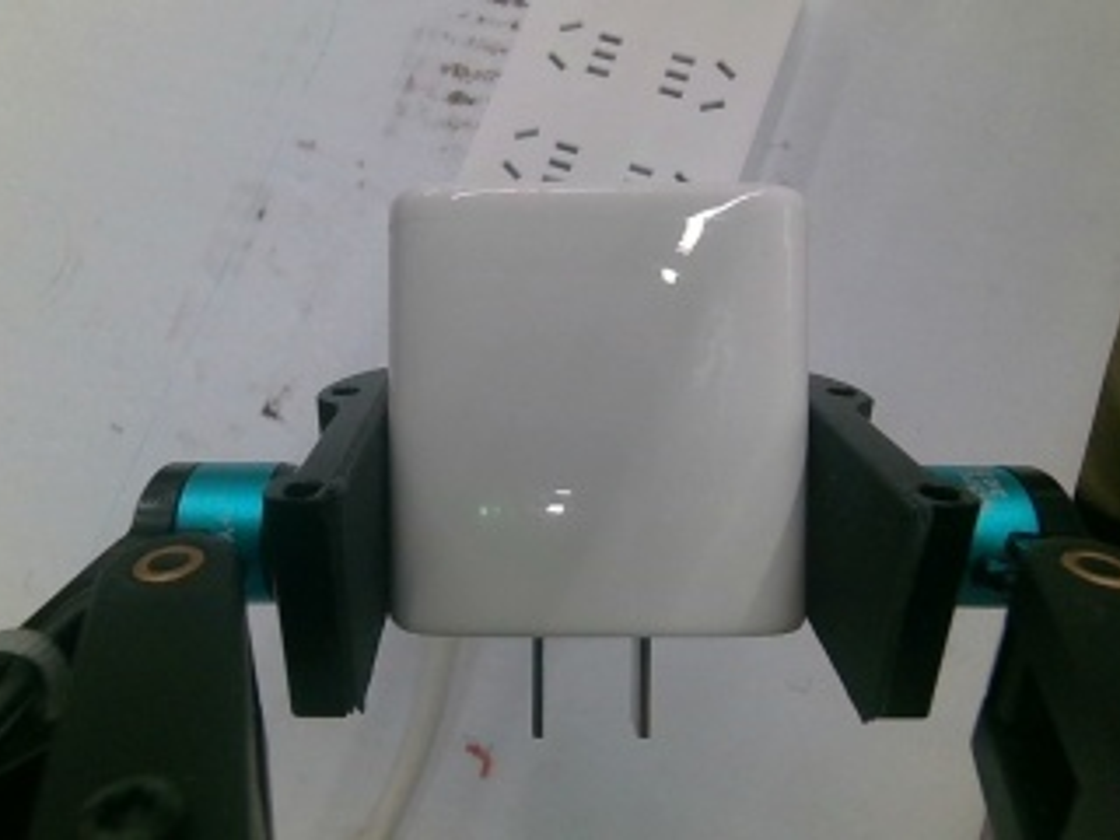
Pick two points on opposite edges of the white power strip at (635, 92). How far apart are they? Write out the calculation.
Physical span: about 8.8 cm
Opposite edges: (498, 92), (768, 92)
Apparent span = 768 - 498 = 270 px
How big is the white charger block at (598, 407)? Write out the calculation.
Physical span: about 5.1 cm
Opposite edges: (598, 190), (598, 631)
Apparent span = 631 - 190 = 441 px
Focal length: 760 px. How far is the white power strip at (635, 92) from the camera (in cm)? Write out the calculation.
Distance = focal length * physical span / apparent span = 760 * 8.8 / 270 = 24.8 cm
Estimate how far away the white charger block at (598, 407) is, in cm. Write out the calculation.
Distance = focal length * physical span / apparent span = 760 * 5.1 / 441 = 8.8 cm
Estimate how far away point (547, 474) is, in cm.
8.7
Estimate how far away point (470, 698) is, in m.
0.24
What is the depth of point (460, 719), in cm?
24.0
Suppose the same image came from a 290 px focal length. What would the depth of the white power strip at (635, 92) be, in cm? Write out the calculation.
Distance = focal length * physical span / apparent span = 290 * 8.8 / 270 = 9.5 cm
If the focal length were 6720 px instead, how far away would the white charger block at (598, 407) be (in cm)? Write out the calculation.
Distance = focal length * physical span / apparent span = 6720 * 5.1 / 441 = 77.7 cm
